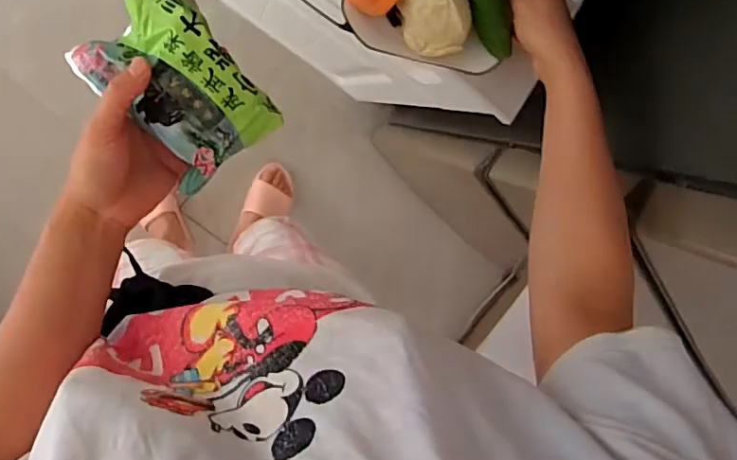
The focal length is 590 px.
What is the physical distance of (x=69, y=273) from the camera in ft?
1.097

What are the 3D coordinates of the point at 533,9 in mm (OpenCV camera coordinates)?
(153, -178, 469)

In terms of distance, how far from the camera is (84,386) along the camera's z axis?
10.50 inches

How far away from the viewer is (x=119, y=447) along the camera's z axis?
0.231 m

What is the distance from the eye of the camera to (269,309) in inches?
13.38

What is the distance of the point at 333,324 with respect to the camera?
0.320 m

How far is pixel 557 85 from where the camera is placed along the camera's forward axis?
1.445ft

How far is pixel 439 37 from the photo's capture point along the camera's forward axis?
484 millimetres

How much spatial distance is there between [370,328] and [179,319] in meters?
0.134

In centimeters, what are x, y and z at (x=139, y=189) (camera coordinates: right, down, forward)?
(-15.2, -2.6, 37.0)

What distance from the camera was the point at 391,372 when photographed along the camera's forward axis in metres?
0.276

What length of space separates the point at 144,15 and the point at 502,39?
309 mm

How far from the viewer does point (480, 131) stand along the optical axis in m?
0.875

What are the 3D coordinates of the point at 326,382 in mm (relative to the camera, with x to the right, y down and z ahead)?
(-17, 75, 282)
